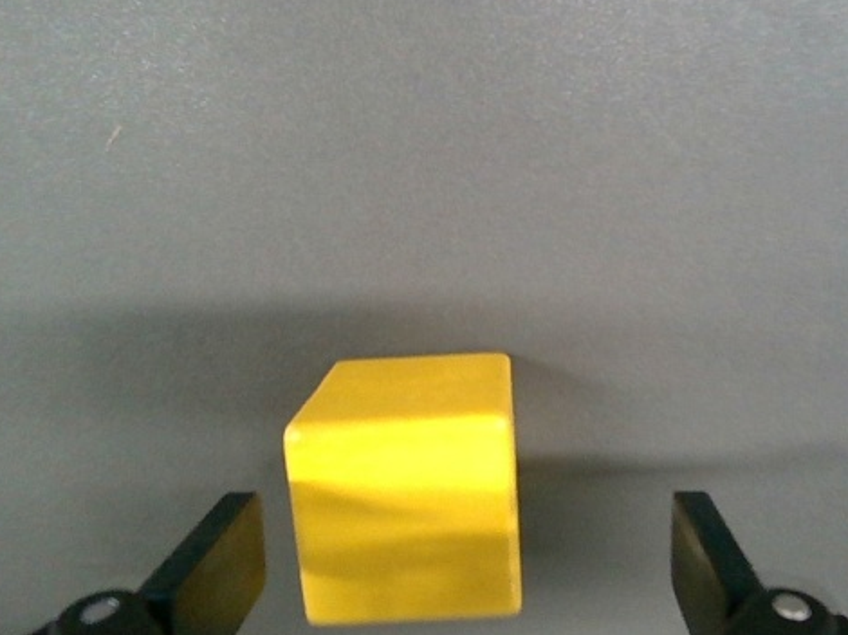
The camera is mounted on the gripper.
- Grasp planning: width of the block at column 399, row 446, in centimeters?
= 4.8
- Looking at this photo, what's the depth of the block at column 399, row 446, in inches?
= 5.9
